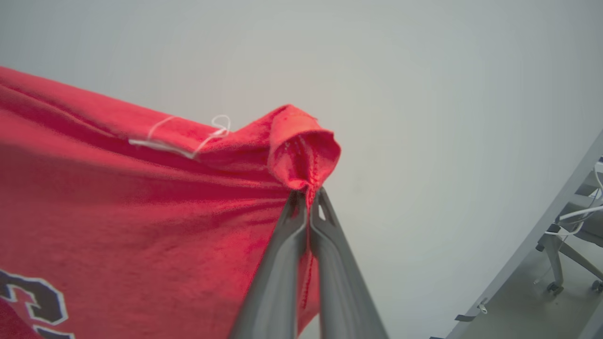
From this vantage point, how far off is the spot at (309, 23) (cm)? about 34.6 cm
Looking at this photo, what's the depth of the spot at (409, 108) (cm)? about 36.5 cm
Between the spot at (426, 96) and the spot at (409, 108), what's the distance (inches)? about 1.2 in
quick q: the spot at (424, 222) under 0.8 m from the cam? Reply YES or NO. YES
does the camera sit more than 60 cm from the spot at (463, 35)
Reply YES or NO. NO
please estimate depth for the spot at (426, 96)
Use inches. about 14.0 in
